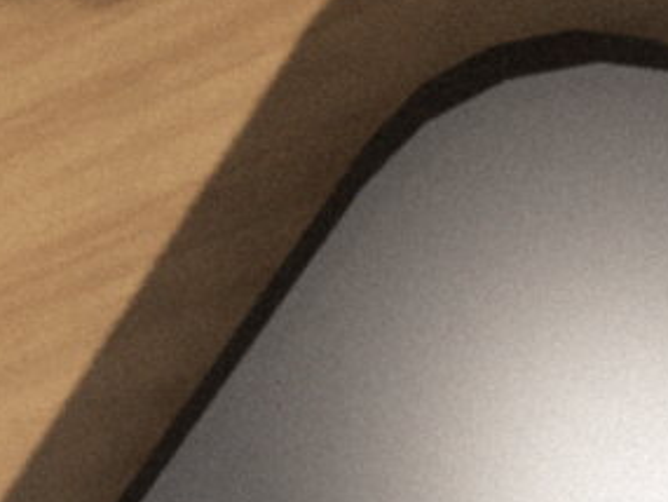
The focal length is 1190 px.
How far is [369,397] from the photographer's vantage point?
14.7cm

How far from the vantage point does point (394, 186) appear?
0.122m

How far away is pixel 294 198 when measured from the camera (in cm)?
14.1

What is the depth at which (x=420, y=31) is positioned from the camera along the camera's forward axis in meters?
0.133

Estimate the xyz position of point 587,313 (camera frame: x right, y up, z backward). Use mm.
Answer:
(30, -7, -141)

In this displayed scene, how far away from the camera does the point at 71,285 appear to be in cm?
14.7

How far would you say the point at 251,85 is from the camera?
13.6 centimetres

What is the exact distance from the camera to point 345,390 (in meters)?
0.147

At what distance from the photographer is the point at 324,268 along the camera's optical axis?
0.413 ft

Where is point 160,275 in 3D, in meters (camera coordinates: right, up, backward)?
(-0.021, -0.003, -0.146)
